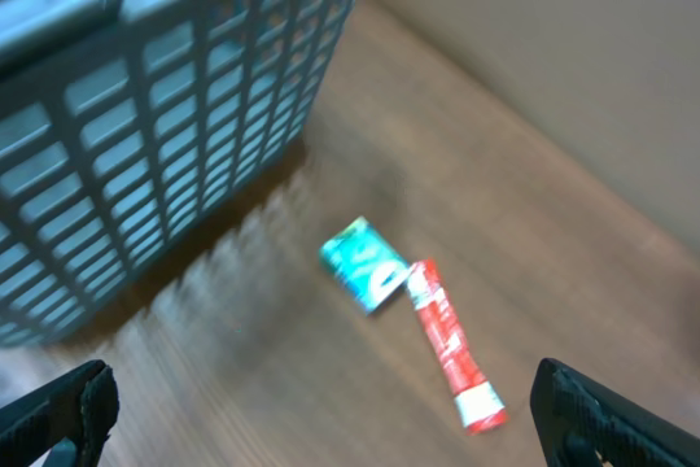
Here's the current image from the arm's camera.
Is the gripper lined up with the grey basket at column 97, row 123 to within 50 millimeters? Return a boolean.
false
Before grasping, in my camera's picture, do I need to go up or down to point straight at the red stick packet at column 477, row 401?
down
The teal packet at column 359, row 258: nearer than 680 millimeters to the end effector's fingertips? Return a boolean.
true
Is the red stick packet at column 477, row 401 to your left, gripper-wise? Return a boolean.
false
